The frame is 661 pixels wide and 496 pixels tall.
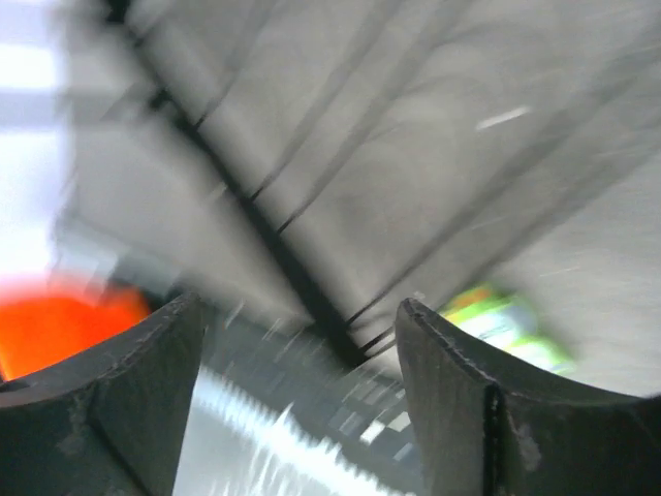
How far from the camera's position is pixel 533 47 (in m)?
0.250

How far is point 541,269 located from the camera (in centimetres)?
26.9

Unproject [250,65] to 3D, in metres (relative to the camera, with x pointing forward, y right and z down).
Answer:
(0.366, -0.066, -0.150)

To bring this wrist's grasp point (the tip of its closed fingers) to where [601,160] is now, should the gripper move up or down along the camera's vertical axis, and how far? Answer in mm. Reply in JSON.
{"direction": "up", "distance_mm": 66}

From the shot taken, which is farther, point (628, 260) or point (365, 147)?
point (365, 147)

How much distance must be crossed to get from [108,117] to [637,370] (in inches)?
21.68

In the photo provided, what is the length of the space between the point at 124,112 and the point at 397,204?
352mm

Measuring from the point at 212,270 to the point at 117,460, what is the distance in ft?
1.247

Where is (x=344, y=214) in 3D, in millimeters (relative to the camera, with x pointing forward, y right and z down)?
(343, 10, -25)

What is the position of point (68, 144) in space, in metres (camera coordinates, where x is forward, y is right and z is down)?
(0.584, -0.354, -0.140)

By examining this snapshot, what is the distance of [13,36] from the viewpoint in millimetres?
607

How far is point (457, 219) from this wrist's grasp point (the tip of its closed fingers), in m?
0.175

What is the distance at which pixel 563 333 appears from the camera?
0.269 metres

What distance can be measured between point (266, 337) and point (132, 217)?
0.779 feet

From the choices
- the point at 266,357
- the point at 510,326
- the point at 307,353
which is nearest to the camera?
the point at 510,326

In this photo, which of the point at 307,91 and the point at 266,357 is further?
the point at 266,357

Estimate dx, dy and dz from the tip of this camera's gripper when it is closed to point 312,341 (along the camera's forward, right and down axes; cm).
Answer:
(24.0, -0.5, 6.2)

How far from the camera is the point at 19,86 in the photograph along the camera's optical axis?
24.58 inches

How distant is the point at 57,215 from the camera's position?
26.73 inches

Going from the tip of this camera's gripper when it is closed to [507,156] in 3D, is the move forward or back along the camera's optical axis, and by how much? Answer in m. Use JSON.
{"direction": "forward", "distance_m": 0.119}

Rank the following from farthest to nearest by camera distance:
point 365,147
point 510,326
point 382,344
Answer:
point 382,344, point 365,147, point 510,326

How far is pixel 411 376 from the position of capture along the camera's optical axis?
13.3 centimetres

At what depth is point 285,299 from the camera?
399mm

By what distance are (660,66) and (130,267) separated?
1.766 feet

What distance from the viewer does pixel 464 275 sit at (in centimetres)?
29.6

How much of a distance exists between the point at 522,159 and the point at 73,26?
537mm
